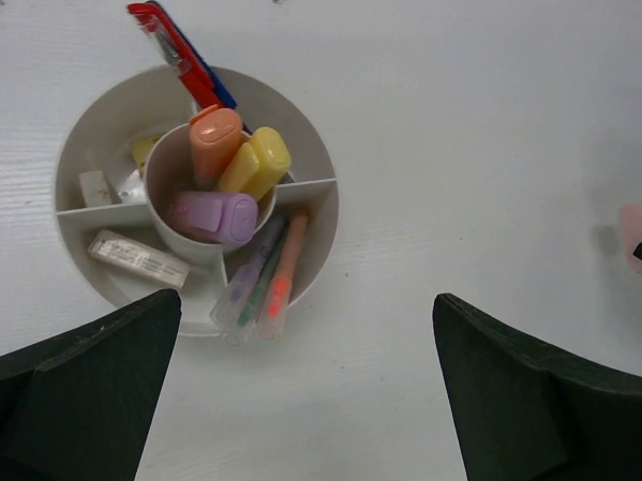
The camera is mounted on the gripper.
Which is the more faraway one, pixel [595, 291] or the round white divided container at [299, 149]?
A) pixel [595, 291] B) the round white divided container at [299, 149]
A
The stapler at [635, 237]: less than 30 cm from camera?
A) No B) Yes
A
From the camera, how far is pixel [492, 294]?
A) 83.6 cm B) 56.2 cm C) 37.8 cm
C
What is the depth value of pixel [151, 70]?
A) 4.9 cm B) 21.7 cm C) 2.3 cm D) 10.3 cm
B
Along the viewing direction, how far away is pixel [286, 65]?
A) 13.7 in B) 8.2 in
A
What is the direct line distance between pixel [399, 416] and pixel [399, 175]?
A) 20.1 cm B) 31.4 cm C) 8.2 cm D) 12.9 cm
A
